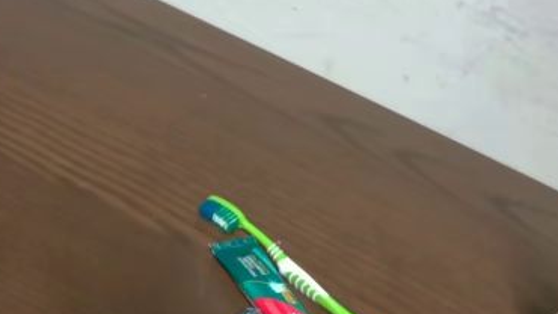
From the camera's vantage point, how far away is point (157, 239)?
30.6cm

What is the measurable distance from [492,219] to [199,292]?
32.1cm

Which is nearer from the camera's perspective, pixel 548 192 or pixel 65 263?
pixel 65 263

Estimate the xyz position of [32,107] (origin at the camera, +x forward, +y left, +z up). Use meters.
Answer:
(0.367, 0.180, 0.035)

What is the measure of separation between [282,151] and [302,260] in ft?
0.422

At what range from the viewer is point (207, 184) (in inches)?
14.37

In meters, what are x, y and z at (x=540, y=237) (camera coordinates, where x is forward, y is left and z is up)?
(0.482, -0.266, -0.082)

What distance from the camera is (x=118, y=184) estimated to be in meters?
0.333

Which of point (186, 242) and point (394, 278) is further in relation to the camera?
point (394, 278)

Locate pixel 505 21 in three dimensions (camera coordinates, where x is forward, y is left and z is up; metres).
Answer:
(0.521, -0.241, 0.143)

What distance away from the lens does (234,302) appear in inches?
11.28

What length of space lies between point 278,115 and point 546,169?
0.347 m

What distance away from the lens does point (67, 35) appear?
0.467 meters

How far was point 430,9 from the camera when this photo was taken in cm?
53.6

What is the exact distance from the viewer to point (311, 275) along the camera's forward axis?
0.328 m

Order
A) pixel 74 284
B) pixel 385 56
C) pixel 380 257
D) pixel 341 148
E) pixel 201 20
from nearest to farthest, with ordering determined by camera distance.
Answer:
pixel 74 284 → pixel 380 257 → pixel 341 148 → pixel 385 56 → pixel 201 20

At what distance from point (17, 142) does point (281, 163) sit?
0.199 meters

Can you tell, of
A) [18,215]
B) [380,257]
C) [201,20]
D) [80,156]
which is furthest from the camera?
[201,20]

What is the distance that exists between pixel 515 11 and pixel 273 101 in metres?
0.270

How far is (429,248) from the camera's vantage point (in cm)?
40.0

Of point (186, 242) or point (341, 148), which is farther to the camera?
point (341, 148)

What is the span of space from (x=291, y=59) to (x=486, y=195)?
27.6 cm

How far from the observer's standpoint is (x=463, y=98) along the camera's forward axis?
0.572 m
